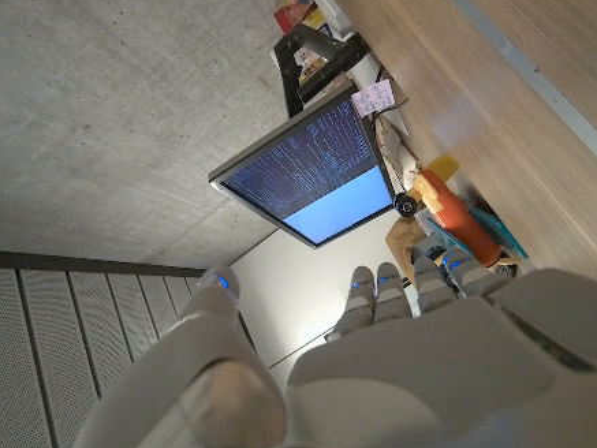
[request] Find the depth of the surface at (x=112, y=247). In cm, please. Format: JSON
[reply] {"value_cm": 169.8}
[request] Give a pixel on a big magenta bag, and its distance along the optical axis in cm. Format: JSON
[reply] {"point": null, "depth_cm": null}
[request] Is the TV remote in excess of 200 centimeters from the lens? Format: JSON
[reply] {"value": null}
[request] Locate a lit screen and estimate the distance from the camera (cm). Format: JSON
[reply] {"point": [313, 167], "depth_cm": 77.1}
